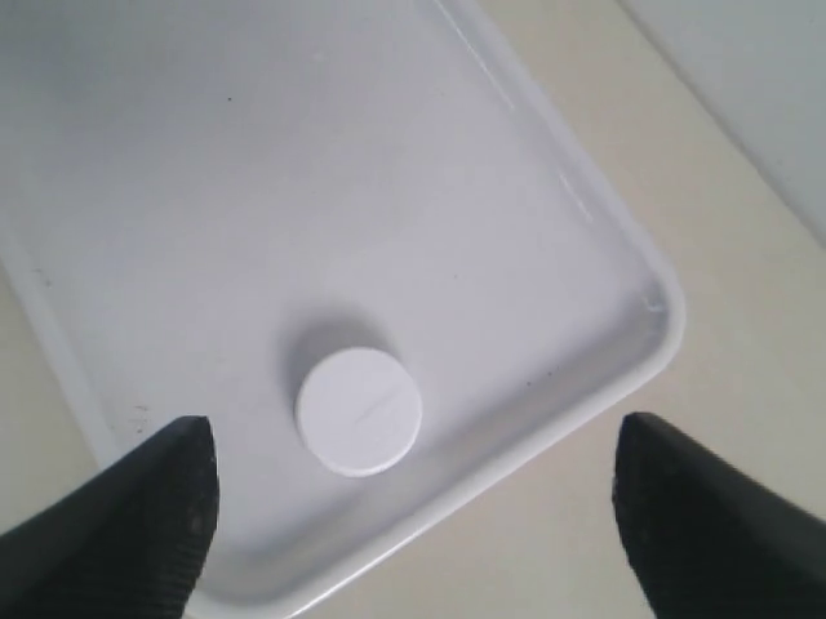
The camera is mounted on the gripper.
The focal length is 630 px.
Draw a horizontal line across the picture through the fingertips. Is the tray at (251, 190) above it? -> Yes.
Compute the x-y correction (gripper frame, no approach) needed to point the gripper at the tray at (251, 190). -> 5.9 centimeters to the left, 2.5 centimeters up.
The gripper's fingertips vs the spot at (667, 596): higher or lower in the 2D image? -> Higher.
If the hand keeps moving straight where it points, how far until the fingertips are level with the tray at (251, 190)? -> 13.1 centimeters.
